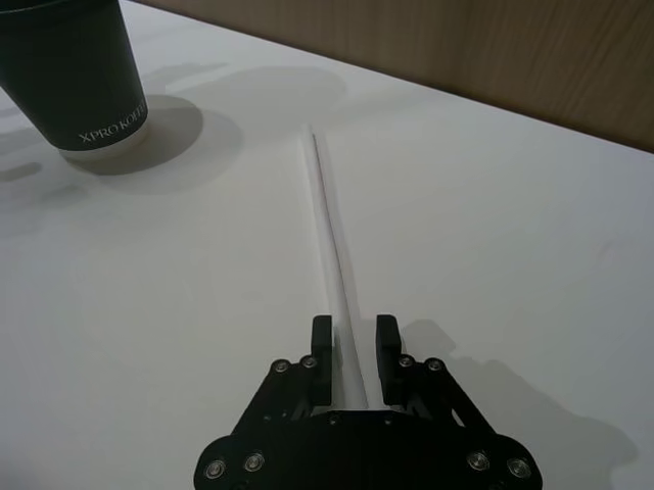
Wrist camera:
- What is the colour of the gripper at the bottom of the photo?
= The gripper is black.
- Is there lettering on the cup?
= Yes, there is lettering on the cup.
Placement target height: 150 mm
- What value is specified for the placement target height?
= The specified placement target height is 150 mm.
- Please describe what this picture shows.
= A robotic gripper is positioned over one end of a long, thin white object, which resembles a wrapped straw, on a white surface, with a cup standing at the upper left and a wood-grain panel behind.
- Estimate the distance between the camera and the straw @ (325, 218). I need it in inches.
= 9.2
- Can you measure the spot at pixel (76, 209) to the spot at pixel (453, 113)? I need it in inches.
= 10.5
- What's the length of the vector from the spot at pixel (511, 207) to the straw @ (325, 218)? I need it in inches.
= 4.4
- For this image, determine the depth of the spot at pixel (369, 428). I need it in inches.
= 4.2
